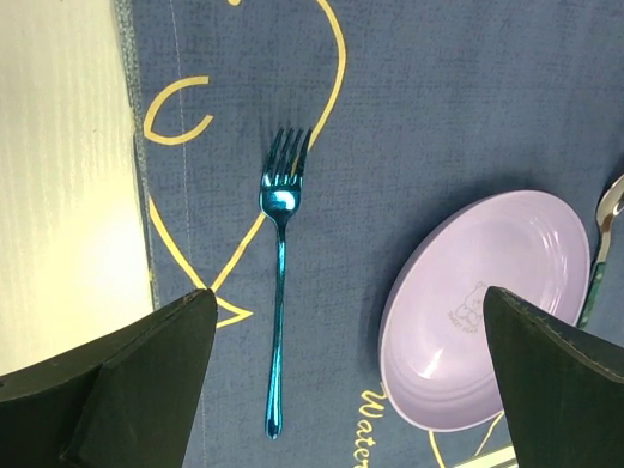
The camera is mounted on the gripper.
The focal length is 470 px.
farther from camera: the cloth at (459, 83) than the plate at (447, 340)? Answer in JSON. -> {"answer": false}
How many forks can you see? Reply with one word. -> One
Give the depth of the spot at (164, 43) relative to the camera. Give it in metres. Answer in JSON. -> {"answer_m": 0.215}
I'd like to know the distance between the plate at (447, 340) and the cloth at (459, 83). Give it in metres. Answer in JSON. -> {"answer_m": 0.193}
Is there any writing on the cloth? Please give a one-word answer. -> Yes
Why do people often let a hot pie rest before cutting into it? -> So the filling can set
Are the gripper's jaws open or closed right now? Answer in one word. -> Open
